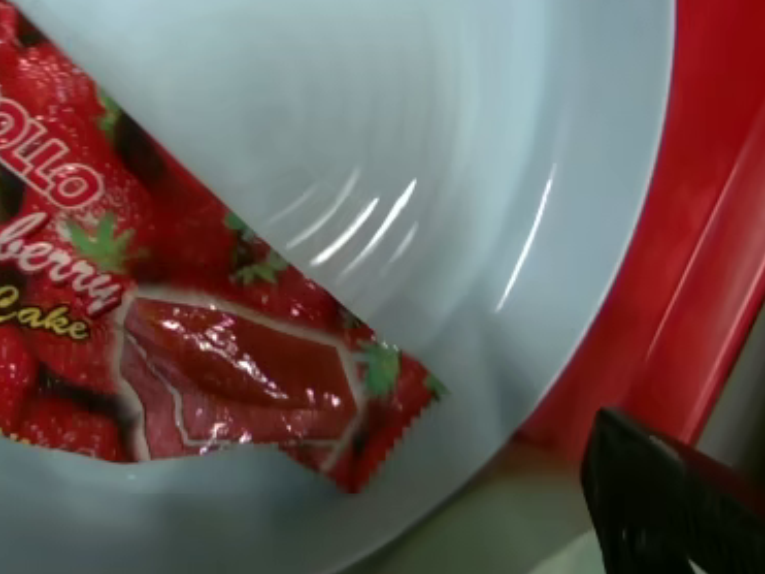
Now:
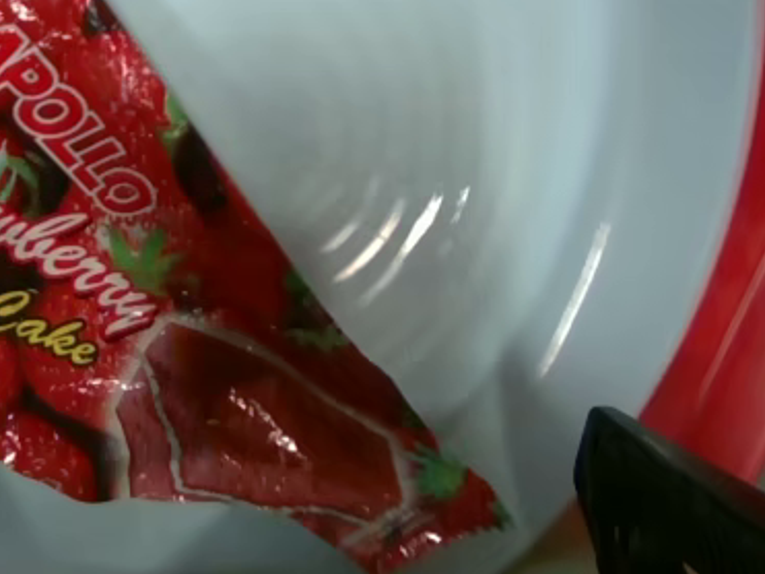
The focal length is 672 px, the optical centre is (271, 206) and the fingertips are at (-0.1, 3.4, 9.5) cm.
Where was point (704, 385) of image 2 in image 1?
[654, 338]
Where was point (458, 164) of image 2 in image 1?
[413, 136]
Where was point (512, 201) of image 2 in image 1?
[464, 170]
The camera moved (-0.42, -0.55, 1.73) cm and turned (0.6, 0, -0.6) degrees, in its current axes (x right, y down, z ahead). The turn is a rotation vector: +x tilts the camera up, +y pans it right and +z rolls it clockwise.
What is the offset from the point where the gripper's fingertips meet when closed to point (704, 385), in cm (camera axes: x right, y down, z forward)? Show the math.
Same point in image 1: (654, 338)
Lens distortion: small
Without the rotation = (654, 338) rotated by (-0.6, 0, 0.6) degrees = (653, 349)
Shift in x = 653 − 704 = -51 px
Pixels from centre = 653 − 271 = 382 px
Depth = (focal length × move right − pixels from centre × move ahead) ÷ shift = (672 × (-0.42) − 382 × 1.73) ÷ (-51) = (-282.24 − 660.86) ÷ (-51) = -943.1 ÷ (-51) = 18.5 cm
Right of the camera ≈ 12.1 cm
Down from the camera ≈ 5.0 cm
From the fingertips = (right, down, depth) − fingertips = (12.1, 5.0, 18.5) − (-0.1, 3.4, 9.5) = (12.2, 1.6, 9.0) cm
Between the fingers? no
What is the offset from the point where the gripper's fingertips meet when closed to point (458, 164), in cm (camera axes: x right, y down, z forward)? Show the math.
Same point in image 1: (413, 136)
Lens distortion: small
Without the rotation = (413, 136) rotated by (-0.6, 0, 0.6) degrees = (414, 145)
Shift in x = 414 − 458 = -44 px
Pixels from centre = 414 − 271 = 143 px
Depth = (focal length × move right − pixels from centre × move ahead) ÷ shift = (672 × (-0.42) − 143 × 1.73) ÷ (-44) = (-282.24 − 247.39) ÷ (-44) = -529.63 ÷ (-44) = 12.0 cm
Right of the camera = (x − centre x) × depth ÷ focal length = (458 − 271) × 12.0 ÷ 672 = 3.3 cm
Down from the camera = (y − centre y) × depth ÷ focal length = (164 − 206) × 12.0 ÷ 672 = -0.8 cm
From the fingertips = (right, down, depth) − fingertips = (3.3, -0.8, 12.0) − (-0.1, 3.4, 9.5) = (3.4, -4.2, 2.5) cm
Between the fingers? no
